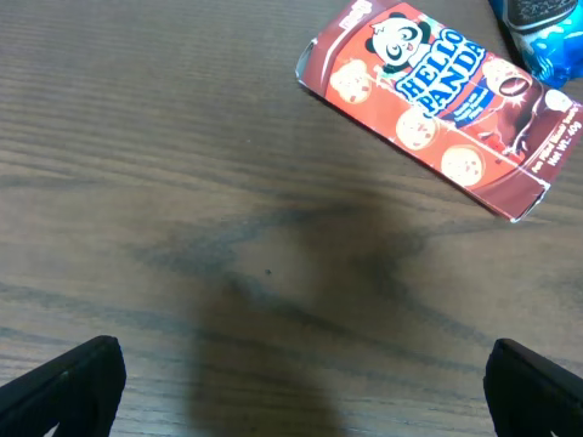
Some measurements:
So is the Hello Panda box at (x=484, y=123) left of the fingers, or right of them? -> Right.
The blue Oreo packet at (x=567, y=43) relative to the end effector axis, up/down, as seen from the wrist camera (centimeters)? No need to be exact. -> Up by 6 centimetres.
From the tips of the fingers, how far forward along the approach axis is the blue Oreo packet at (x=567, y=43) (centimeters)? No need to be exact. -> 17 centimetres.
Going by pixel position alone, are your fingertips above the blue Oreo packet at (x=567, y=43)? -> No.
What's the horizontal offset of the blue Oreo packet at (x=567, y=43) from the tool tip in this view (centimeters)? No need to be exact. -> Right by 15 centimetres.
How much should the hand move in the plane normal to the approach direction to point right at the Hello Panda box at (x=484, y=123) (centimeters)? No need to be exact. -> Right by 9 centimetres; up by 3 centimetres.
